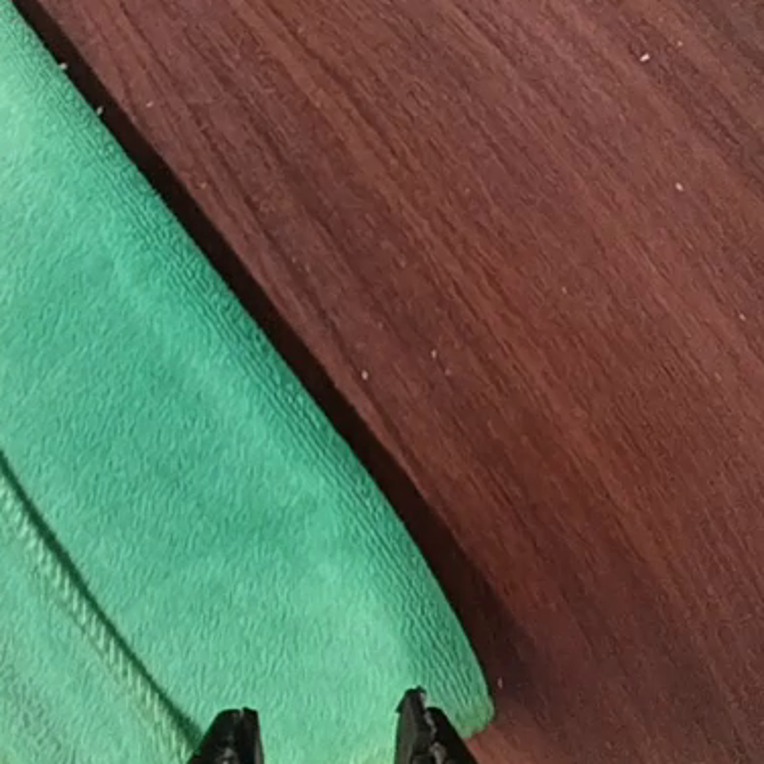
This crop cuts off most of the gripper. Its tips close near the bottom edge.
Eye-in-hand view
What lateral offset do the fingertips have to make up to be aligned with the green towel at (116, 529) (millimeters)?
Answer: 51 millimeters left
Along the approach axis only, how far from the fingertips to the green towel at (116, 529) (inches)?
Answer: 2.7 inches
